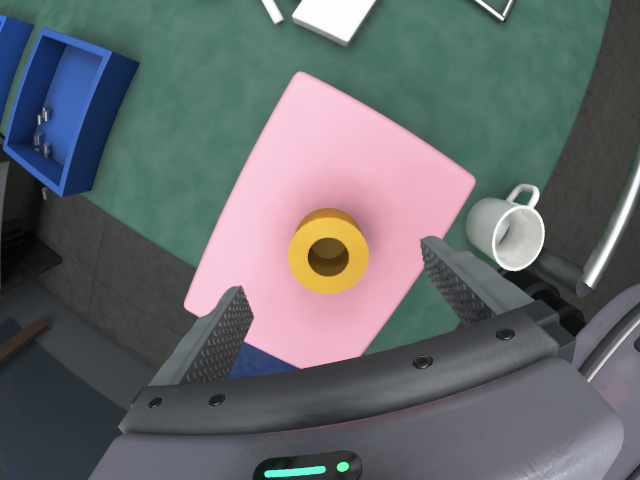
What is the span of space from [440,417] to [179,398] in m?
0.07

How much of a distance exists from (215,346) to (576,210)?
164.3cm

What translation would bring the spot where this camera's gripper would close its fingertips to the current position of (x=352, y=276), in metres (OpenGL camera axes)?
(0.020, -0.008, -0.087)

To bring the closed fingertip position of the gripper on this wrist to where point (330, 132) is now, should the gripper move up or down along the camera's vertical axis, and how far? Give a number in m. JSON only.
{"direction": "up", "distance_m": 0.128}

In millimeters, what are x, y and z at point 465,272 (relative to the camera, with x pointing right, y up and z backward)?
(60, -13, -117)

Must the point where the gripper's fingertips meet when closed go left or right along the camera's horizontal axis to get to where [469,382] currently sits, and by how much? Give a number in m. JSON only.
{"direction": "right", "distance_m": 0.021}

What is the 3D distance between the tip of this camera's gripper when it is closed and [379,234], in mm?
141

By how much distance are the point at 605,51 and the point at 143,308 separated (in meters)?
2.73

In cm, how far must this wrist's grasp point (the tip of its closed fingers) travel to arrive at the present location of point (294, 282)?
14.9

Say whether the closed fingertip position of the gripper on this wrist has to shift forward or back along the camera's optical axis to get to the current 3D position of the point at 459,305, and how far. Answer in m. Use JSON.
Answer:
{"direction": "back", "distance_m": 0.061}

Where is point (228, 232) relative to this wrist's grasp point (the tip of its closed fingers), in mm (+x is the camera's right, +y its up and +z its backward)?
(-104, 32, -131)

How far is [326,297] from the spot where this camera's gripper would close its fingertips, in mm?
152

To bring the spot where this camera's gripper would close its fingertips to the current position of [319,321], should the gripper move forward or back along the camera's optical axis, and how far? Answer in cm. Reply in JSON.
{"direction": "forward", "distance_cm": 15.5}

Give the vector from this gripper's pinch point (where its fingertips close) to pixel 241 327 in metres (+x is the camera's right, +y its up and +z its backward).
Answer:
(-0.053, -0.025, 0.017)

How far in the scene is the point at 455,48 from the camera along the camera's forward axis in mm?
375

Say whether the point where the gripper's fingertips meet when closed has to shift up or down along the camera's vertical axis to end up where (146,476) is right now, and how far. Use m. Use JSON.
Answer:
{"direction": "down", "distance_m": 0.024}

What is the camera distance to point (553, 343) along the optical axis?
0.05 metres

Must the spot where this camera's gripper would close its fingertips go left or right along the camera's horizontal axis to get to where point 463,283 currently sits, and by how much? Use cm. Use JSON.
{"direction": "right", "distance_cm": 4.8}

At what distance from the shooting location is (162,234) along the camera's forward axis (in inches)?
18.27

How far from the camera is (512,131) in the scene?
405mm
